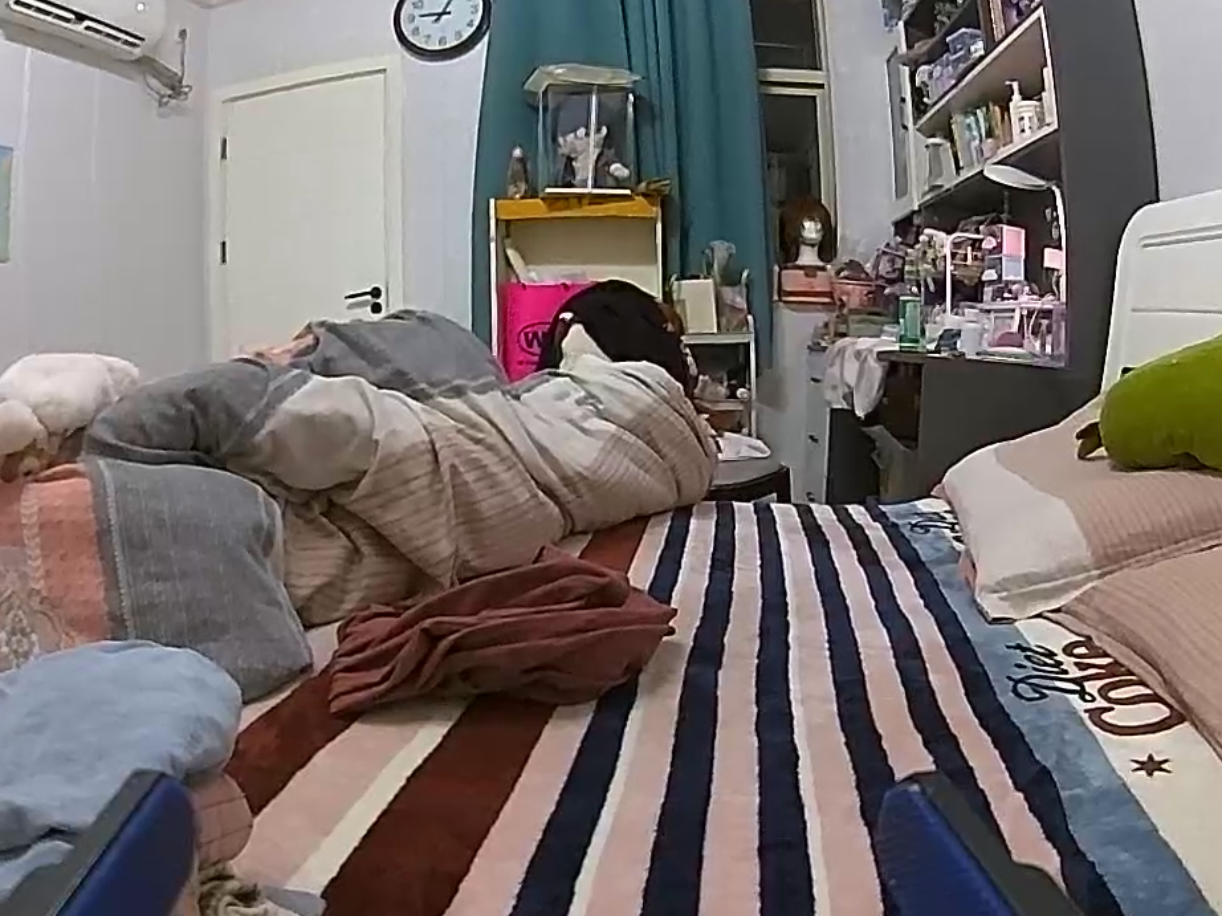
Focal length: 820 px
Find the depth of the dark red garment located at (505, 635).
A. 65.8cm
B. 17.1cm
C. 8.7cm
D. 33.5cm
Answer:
A
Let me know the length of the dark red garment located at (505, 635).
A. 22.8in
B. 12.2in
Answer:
B
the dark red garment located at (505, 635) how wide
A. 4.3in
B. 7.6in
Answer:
A
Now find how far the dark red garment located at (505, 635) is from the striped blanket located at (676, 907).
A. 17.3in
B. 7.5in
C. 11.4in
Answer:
C
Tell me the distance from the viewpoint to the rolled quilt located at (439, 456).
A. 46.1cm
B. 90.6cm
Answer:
B
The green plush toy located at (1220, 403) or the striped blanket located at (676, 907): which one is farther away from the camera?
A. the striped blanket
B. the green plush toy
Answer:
B
